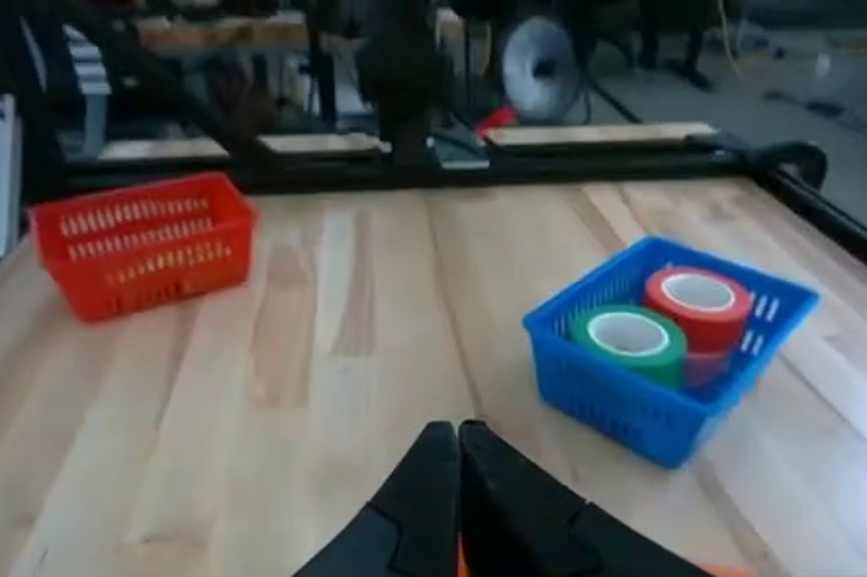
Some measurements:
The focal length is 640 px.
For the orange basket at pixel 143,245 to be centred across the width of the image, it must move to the right.
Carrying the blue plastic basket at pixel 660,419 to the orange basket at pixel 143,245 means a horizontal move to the left in the frame.
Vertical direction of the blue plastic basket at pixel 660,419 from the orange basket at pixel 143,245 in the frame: down
